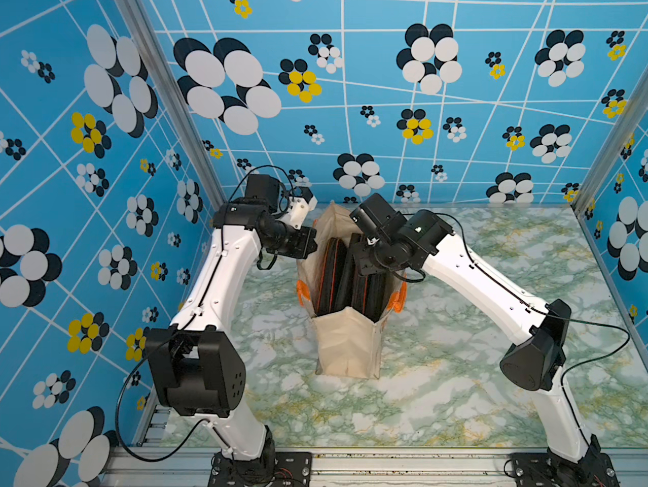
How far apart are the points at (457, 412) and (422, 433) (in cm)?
9.0
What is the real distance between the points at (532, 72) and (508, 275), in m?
0.53
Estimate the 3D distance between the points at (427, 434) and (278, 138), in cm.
85.4
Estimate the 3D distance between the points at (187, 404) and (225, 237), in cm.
22.9
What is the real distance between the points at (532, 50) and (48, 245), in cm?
105.8
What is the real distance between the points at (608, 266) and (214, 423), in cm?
110.9
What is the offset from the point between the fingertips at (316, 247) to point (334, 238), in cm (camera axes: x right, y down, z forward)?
3.2, -1.8, 8.2
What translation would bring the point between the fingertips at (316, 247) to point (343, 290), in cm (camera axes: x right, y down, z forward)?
6.2, 9.6, -1.4
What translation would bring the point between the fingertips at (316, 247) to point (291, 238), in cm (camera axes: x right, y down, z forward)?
-3.0, -1.9, -11.7
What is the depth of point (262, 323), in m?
0.97
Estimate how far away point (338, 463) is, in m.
0.78
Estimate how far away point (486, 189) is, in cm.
123.2
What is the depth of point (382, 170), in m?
1.17
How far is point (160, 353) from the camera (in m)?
0.44
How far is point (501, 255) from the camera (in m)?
1.10
